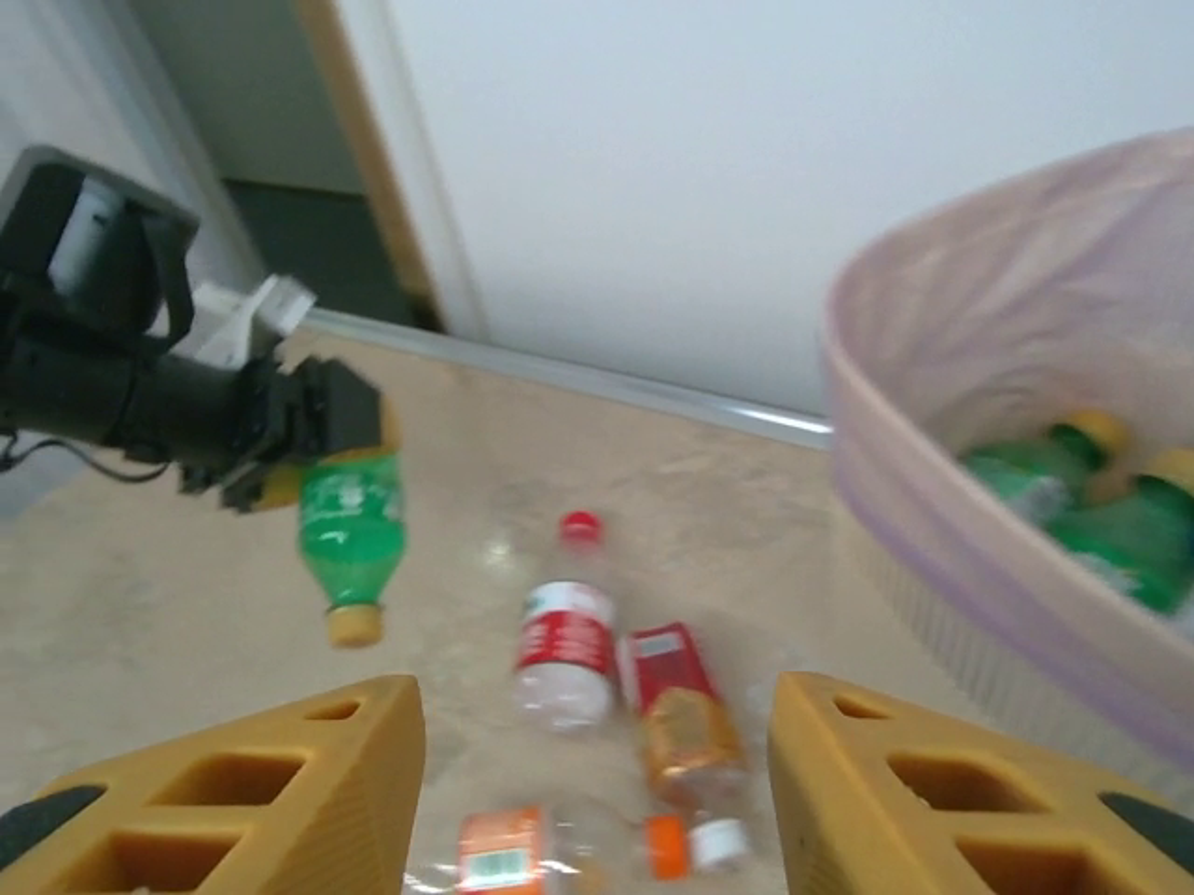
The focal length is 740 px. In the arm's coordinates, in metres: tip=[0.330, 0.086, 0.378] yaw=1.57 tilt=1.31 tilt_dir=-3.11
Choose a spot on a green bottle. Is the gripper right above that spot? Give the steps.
Green bottle: pixel (1129, 539)
Going straight down, the gripper lands: below the picture
Gap right in the picture: about 0.193 m
Gap up in the picture: about 0.145 m
Picture right, in the arm's axes = (cos(yaw), sin(yaw)) = (cos(1.57), sin(1.57)) = (0.001, 1.000)
Picture up, in the arm's axes = (-sin(yaw), cos(yaw)) = (-1.000, 0.001)
Move = gap right * picture right + gap up * picture up = 0.193 * (0.001, 1.000) + 0.145 * (-1.000, 0.001) = (-0.145, 0.193) m
Goal = tip + move = (0.330, 0.086) + (-0.145, 0.193) = (0.185, 0.279) m
Length of the move = sqrt((-0.145)^2 + 0.193^2) = 0.241 m
Lined up (within 0.02 m)? 0.241 >= 0.02, so no
